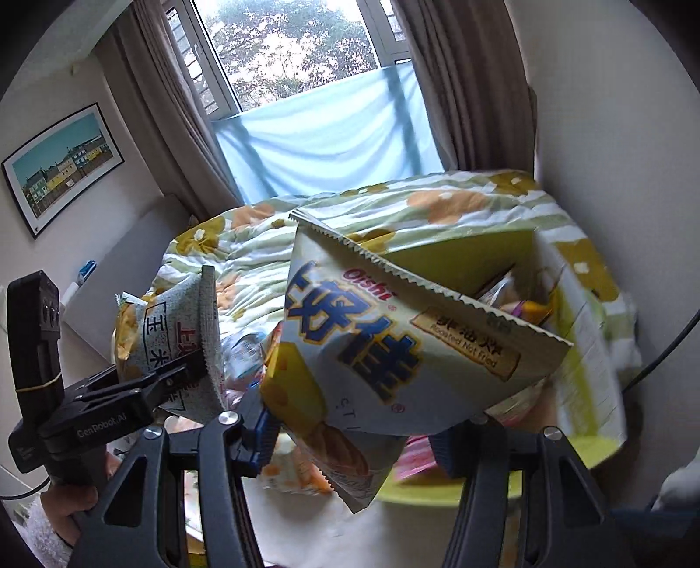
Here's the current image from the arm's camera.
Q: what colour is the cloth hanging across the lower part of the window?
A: The cloth is light blue.
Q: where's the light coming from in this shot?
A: Daylight through the window
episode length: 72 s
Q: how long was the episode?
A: 72 seconds
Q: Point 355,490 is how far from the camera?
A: Approximately 10 centimeters
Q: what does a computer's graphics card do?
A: It does the calculations needed to draw images and send them to the display.
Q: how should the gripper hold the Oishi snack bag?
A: Pinch it gently with light force so the bag doesn't burst and the snacks don't get crushed.
